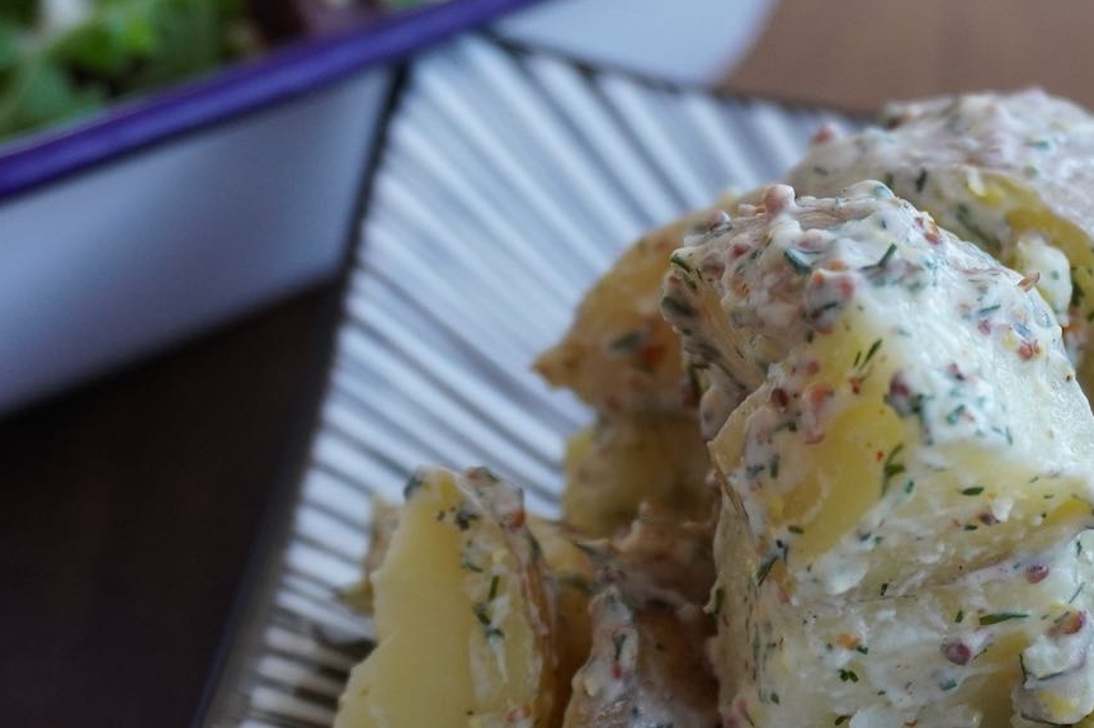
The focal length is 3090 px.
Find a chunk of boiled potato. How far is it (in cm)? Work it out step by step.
Position in the image: (880, 397)
Opposite edges: (692, 240), (1062, 539)
Size in the image = sqrt((1062 - 692)**2 + (539 - 240)**2) = 476 px
True size ~ 4.1 cm
Distance from the camera = focal length * true size / size in the image = 3090 * 4.1 / 476 = 26.6 cm
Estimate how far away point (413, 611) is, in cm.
30.1
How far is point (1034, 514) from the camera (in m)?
0.266
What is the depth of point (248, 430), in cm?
40.7
